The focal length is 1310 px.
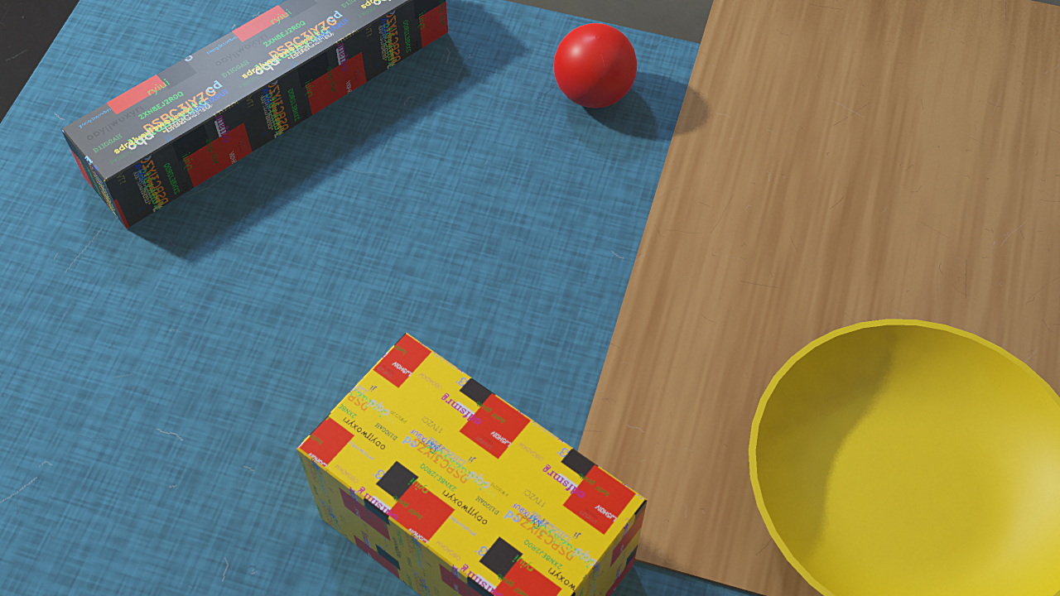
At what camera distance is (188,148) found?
2.091 feet

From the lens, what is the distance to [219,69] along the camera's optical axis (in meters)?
0.649

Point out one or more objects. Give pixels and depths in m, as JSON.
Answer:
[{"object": "box", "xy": [466, 487], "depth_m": 0.499}]

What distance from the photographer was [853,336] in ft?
1.924

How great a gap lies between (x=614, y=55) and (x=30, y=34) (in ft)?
3.692

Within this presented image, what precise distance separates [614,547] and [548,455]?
0.043 meters

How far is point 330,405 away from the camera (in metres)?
0.599

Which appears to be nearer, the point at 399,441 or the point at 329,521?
the point at 399,441

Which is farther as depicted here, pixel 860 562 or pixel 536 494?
pixel 860 562

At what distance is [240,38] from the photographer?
660 mm

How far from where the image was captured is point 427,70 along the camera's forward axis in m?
0.702

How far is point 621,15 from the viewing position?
1.194 m

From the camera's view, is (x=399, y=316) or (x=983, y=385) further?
(x=399, y=316)

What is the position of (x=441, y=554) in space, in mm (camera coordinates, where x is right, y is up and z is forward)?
(-33, -95, 485)

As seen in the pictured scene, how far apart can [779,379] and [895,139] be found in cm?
17.6

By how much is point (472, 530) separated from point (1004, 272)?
30.7 cm

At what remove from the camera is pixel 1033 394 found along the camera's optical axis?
0.574 metres

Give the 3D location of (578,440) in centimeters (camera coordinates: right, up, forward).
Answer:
(2.2, -6.4, 59.0)
